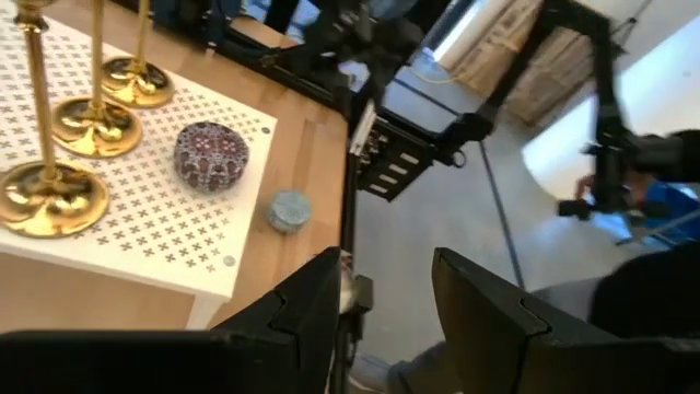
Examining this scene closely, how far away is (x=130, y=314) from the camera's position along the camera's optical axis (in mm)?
379

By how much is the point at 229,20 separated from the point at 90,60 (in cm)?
39.6

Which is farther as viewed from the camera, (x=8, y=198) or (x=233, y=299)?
(x=233, y=299)

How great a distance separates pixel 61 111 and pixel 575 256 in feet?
10.604

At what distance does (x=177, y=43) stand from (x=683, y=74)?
10.474ft

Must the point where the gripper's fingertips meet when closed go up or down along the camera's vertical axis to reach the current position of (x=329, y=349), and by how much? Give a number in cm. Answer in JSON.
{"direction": "down", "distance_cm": 1.8}

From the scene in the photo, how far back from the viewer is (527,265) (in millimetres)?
2332

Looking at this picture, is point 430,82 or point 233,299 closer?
point 233,299

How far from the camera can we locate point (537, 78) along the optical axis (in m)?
3.493

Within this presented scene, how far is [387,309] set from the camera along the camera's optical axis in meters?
1.526

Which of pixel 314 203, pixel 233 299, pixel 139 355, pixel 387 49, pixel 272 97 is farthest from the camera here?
pixel 272 97

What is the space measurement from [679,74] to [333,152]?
2.978 metres

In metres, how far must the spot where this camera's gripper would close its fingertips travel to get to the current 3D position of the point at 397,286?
1.571

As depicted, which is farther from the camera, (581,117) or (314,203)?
(581,117)

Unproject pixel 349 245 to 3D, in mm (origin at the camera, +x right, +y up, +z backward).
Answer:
(-6, -75, -588)

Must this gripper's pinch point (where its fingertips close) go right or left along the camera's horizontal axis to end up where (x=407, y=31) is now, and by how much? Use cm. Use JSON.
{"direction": "right", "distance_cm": 6.8}

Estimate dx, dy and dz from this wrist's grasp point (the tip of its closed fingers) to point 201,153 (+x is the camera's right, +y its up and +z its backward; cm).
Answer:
(-14.0, 5.9, -19.3)

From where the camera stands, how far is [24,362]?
0.118 ft

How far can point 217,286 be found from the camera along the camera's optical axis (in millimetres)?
293

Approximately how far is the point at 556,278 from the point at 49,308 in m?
2.737

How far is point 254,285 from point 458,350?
421 mm

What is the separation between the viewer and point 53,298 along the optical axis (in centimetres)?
35.2

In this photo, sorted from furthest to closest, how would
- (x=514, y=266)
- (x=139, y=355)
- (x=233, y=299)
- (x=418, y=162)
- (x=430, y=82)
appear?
(x=430, y=82), (x=514, y=266), (x=418, y=162), (x=233, y=299), (x=139, y=355)

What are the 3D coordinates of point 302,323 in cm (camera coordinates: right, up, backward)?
(-0.9, -2.1, -6.1)

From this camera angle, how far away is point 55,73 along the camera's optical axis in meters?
0.316

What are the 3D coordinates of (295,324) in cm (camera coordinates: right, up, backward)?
(-1.0, -2.1, -6.1)

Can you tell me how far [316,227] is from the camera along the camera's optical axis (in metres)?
0.579
